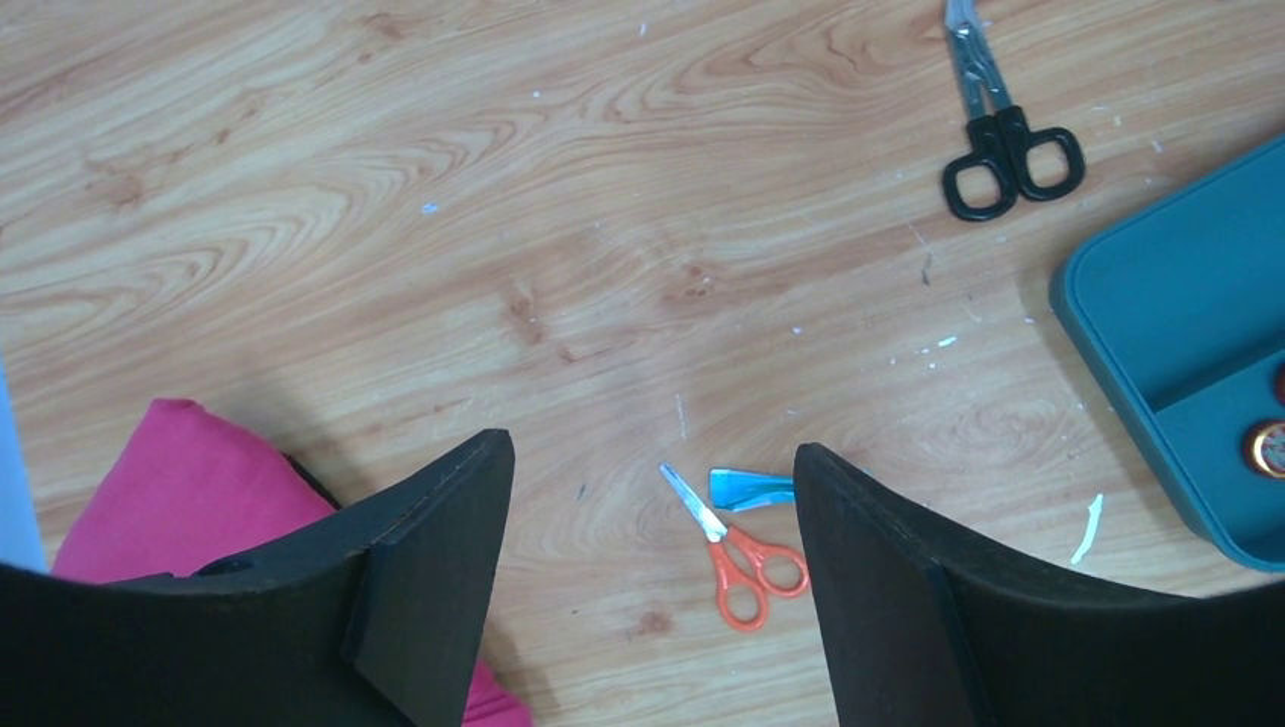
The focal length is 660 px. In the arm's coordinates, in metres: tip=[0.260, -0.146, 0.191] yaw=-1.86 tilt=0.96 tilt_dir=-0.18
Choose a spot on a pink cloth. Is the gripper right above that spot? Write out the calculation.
Pink cloth: pixel (202, 492)
Going straight down, the gripper lands at: (708, 436)
Gap right in the image ≈ -0.232 m
Gap up in the image ≈ -0.031 m
Image right, in the arm's axes = (cos(yaw), sin(yaw)) = (cos(-1.86), sin(-1.86)) = (-0.285, -0.958)
Image up, in the arm's axes = (-sin(yaw), cos(yaw)) = (0.958, -0.285)
Move = gap right * image right + gap up * image up = -0.232 * (-0.285, -0.958) + (-0.031) * (0.958, -0.285) = (0.036, 0.231) m
Target = tip + move = (0.260, -0.146) + (0.036, 0.231) = (0.296, 0.085) m
Length of the move = sqrt(0.036^2 + 0.231^2) = 0.234 m
Lined up (within 0.02 m)? 0.234 >= 0.02, so no
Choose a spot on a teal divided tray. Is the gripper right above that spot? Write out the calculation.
Teal divided tray: pixel (1166, 296)
Going straight down, the gripper lands at: (708, 436)
Gap right in the image ≈ 0.208 m
Gap up in the image ≈ 0.068 m
Image right, in the arm's axes = (cos(yaw), sin(yaw)) = (cos(-1.86), sin(-1.86)) = (-0.285, -0.958)
Image up, in the arm's axes = (-sin(yaw), cos(yaw)) = (0.958, -0.285)
Move = gap right * image right + gap up * image up = 0.208 * (-0.285, -0.958) + 0.068 * (0.958, -0.285) = (0.006, -0.219) m
Target = tip + move = (0.260, -0.146) + (0.006, -0.219) = (0.266, -0.365) m
Length of the move = sqrt(0.006^2 + (-0.219)^2) = 0.219 m
Lined up (within 0.02 m)? 0.219 >= 0.02, so no
